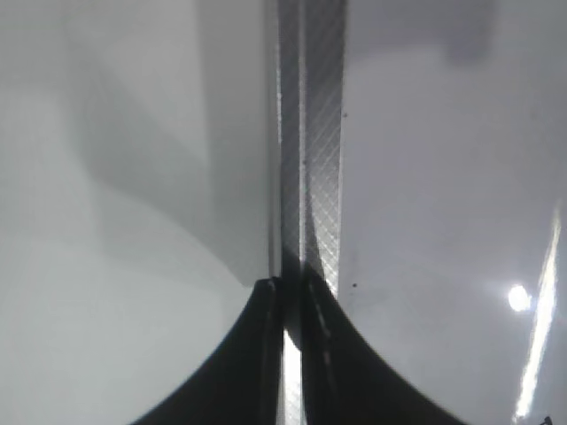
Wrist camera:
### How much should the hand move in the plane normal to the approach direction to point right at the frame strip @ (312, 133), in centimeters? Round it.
right: 1, up: 5

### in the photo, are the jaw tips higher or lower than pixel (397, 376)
higher

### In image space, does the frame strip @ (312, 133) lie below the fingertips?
no

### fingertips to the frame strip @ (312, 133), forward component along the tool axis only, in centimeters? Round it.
2

